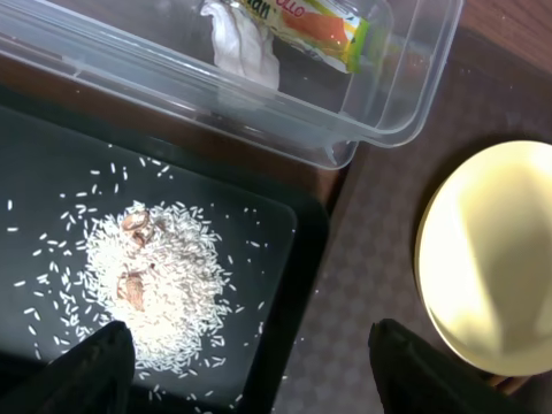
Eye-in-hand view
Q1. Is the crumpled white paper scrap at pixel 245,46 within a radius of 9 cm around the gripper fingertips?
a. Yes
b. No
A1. b. No

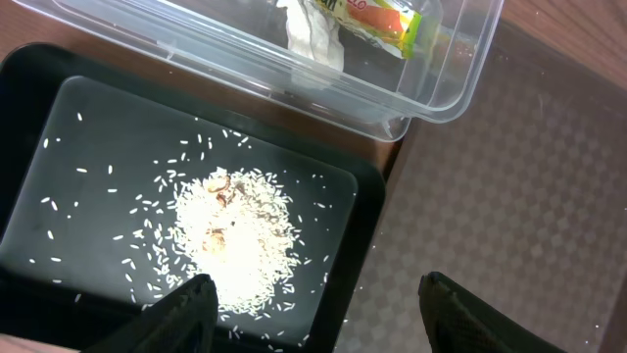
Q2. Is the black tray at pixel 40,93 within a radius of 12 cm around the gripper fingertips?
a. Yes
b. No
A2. b. No

